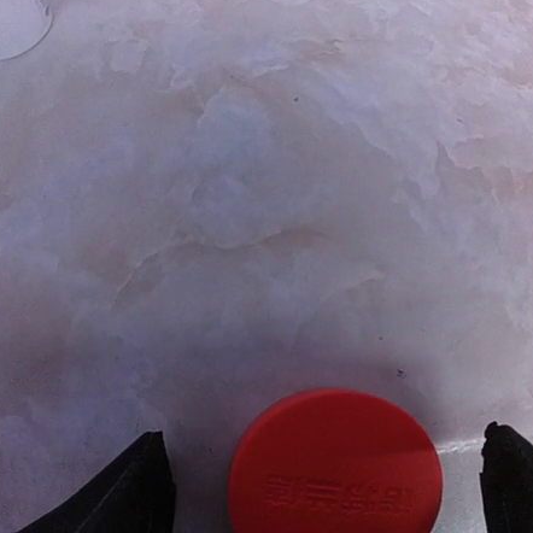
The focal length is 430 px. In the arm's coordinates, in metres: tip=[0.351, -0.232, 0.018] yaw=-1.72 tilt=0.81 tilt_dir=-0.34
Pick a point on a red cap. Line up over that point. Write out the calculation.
Red cap: at (334, 461)
Spot straight below the gripper: (326, 455)
Offset right in the image ≈ 0.001 m
Offset up in the image ≈ 0.000 m
Image right, in the arm's axes = (cos(yaw), sin(yaw)) = (cos(-1.72), sin(-1.72)) = (-0.149, -0.989)
Image up, in the arm's axes = (-sin(yaw), cos(yaw)) = (0.989, -0.149)
Move = offset right × image right + offset up × image up = 0.001 × (-0.149, -0.989) + 0.000 × (0.989, -0.149) = (0.000, -0.001) m
New position = tip + move = (0.351, -0.232) + (0.000, -0.001) = (0.351, -0.233) m
Length of the move = √(0.000² + (-0.001)²) = 0.001 m
Already lined up (within 0.02 m)? 0.001 < 0.02, so yes
